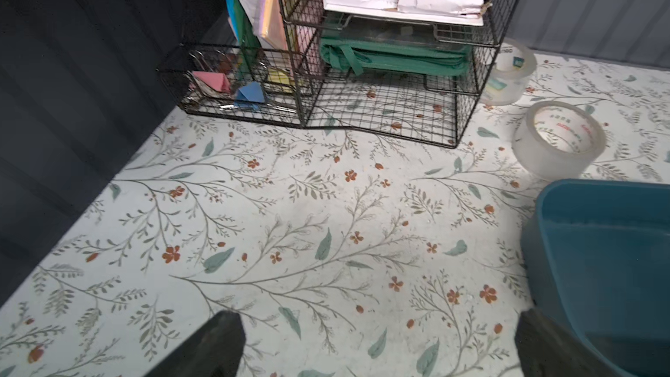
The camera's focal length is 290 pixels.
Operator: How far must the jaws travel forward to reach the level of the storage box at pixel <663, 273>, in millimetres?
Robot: The storage box at pixel <663, 273>: 158mm.
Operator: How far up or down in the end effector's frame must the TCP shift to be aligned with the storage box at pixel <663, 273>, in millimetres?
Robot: It's 151mm down.
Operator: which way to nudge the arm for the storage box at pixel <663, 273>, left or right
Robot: Easy: right.
